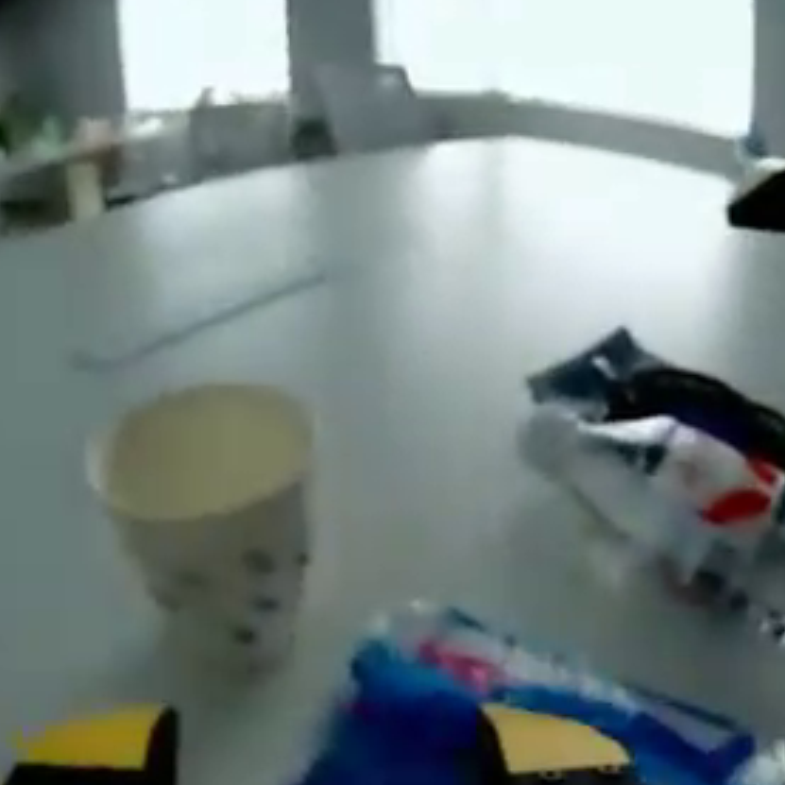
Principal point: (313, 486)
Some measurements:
where is the paper cup relative to the camera? answer as x, y, z in inches, using x right, y down, z forward.

-1.2, 0.6, 6.0

